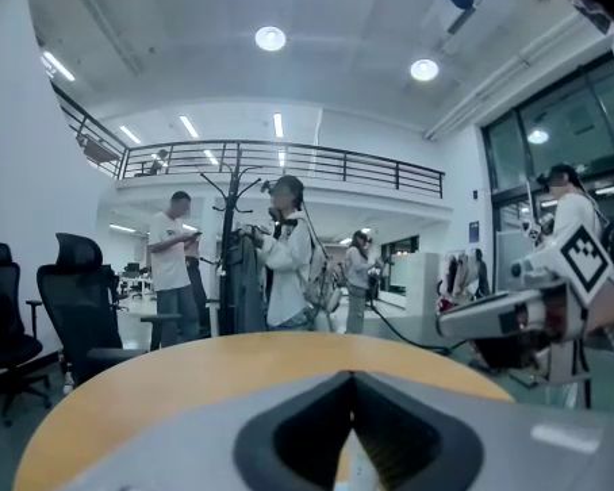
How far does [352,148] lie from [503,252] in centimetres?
347.7

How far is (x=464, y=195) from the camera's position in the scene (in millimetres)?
3227

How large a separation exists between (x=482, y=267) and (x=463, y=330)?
3.737m

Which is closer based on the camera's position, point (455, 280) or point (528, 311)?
point (528, 311)

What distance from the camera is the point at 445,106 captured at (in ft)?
10.915

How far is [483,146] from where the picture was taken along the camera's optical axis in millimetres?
2848

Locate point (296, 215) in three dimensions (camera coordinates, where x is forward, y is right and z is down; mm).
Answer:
(1254, -63, -183)

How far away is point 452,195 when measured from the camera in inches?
139.58

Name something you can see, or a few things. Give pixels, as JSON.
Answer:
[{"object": "fan", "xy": [361, 487]}]

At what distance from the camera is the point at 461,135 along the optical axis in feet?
10.463

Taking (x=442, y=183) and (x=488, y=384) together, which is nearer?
(x=488, y=384)

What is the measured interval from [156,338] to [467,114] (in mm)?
5162

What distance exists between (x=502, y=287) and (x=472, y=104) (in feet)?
11.140

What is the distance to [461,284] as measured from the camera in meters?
2.867

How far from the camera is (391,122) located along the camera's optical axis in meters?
3.777

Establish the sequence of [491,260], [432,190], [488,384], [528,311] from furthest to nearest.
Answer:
1. [432,190]
2. [491,260]
3. [488,384]
4. [528,311]

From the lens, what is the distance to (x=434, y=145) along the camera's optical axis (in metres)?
3.912

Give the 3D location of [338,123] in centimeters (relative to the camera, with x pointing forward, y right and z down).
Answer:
(390.3, 58.0, -252.5)
